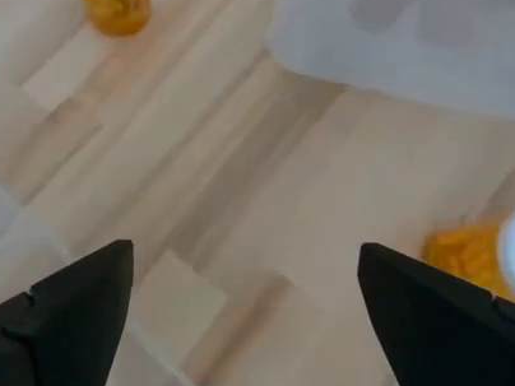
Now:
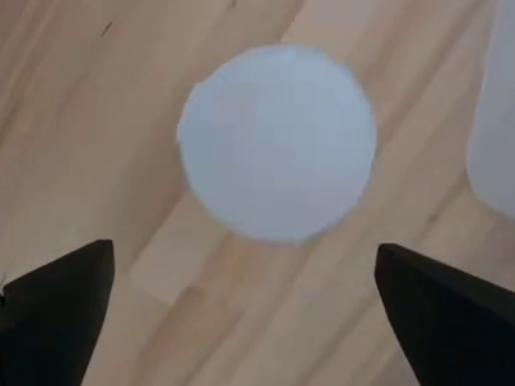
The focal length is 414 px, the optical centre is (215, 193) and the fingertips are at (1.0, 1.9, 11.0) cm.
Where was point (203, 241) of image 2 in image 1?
[82, 69]
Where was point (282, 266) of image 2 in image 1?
[137, 92]
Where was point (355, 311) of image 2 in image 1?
[181, 141]
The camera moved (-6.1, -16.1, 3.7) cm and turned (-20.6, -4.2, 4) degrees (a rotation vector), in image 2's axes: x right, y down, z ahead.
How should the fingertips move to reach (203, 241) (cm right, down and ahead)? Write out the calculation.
Match in image 1: (82, 69)
Lens distortion: small
With the camera's turn undone = (82, 69) rotated by (20.6, 4.2, -4) degrees = (77, -105)
Shift in y = -105 - 241 = -346 px
Pixels from centre = -105 - 193 = -298 px
Depth = (focal length * move down - pixels from centre * move ahead) / shift = (414 * (-16.1) - (-298) * 3.7) / (-346) = (-6665.4 - (-1102.6)) / (-346) = -5562.8 / (-346) = 16.1 cm
Right of the camera = (x - centre x) * depth / focal length = (203 - 215) * 16.1 / 414 = -0.5 cm
Down from the camera = (y - centre y) * depth / focal length = (241 - 193) * 16.1 / 414 = 1.9 cm
Offset = (right, down, depth) - fingertips = (-0.5, 1.9, 16.1) - (1.0, 1.9, 11.0) = (-1.5, 0.0, 5.1) cm
Would closing now pinch that exact spot? no
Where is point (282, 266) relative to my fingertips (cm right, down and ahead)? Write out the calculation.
Match in image 1: (137, 92)
Lens distortion: small
With the camera's turn undone = (137, 92) rotated by (20.6, 4.2, -4) degrees = (144, -81)
Shift in y = -81 - 266 = -347 px
Pixels from centre = -81 - 193 = -274 px
Depth = (focal length * move down - pixels from centre * move ahead) / shift = (414 * (-16.1) - (-274) * 3.7) / (-347) = (-6665.4 - (-1013.8)) / (-347) = -5651.6 / (-347) = 16.3 cm
Right of the camera = (x - centre x) * depth / focal length = (282 - 215) * 16.3 / 414 = 2.6 cm
Down from the camera = (y - centre y) * depth / focal length = (266 - 193) * 16.3 / 414 = 2.9 cm
Offset = (right, down, depth) - fingertips = (2.6, 2.9, 16.3) - (1.0, 1.9, 11.0) = (1.6, 1.0, 5.3) cm
Would closing now pinch that exact spot? no
